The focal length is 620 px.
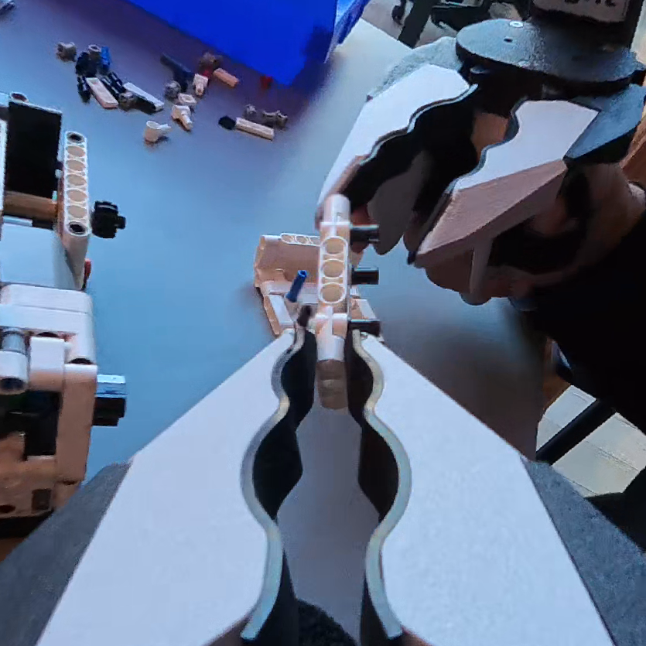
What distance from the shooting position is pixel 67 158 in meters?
0.22

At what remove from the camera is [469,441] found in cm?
9.9

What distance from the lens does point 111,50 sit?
0.42m

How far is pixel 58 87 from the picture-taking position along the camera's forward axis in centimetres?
36.9

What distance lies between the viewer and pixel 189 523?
0.270 ft

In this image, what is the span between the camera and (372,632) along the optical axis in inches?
2.81

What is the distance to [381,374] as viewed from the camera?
11.8 centimetres

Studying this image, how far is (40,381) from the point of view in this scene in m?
0.16

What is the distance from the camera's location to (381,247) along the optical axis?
10.53 inches
